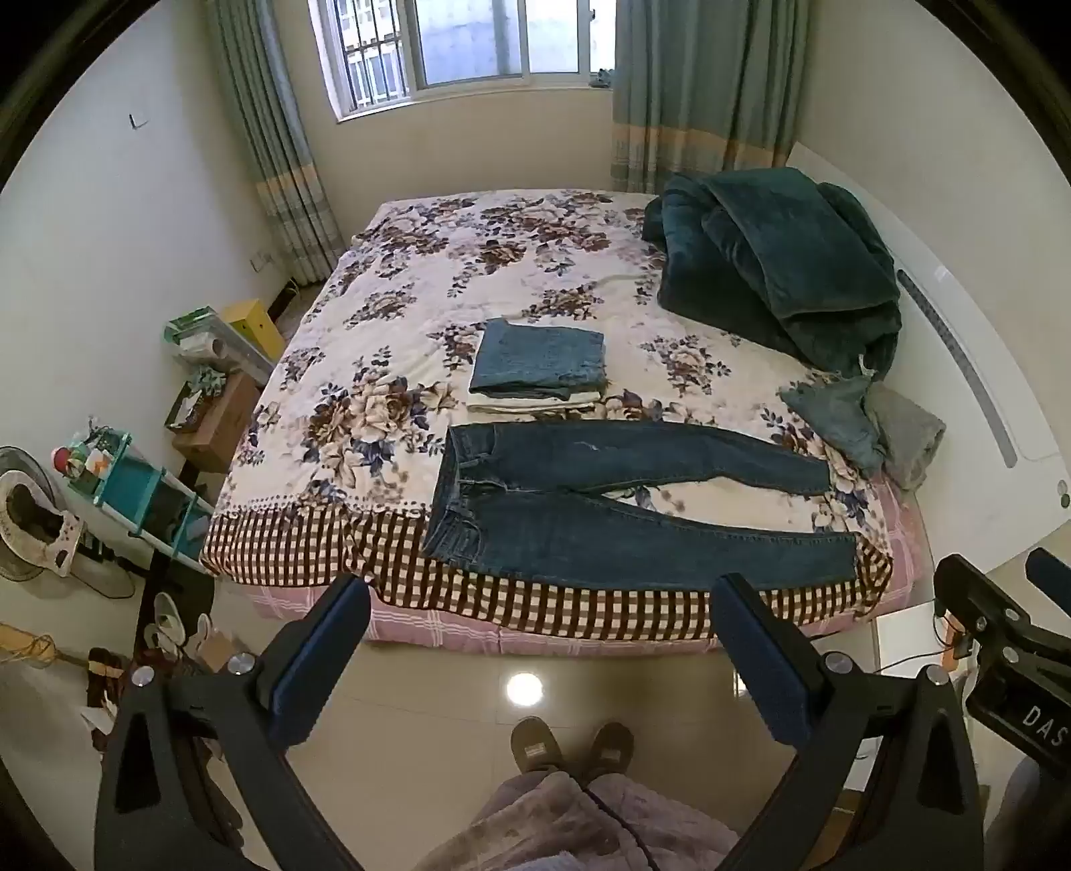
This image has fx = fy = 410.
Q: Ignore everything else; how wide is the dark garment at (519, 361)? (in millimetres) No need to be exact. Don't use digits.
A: Three hundred twenty-eight millimetres.
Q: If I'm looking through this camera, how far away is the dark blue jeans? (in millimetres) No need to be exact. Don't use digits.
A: Eight hundred twenty-four millimetres.
